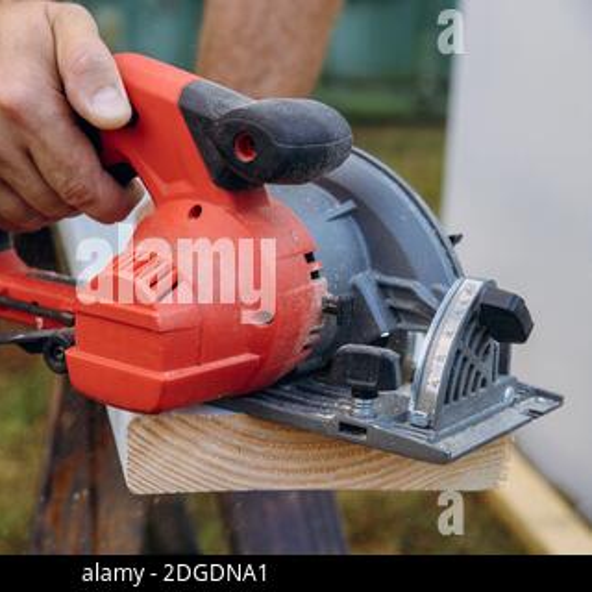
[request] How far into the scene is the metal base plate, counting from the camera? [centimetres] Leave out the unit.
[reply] 77.9
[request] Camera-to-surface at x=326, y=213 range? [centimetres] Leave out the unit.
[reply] 83.2
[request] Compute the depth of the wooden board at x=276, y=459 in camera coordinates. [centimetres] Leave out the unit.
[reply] 82.5
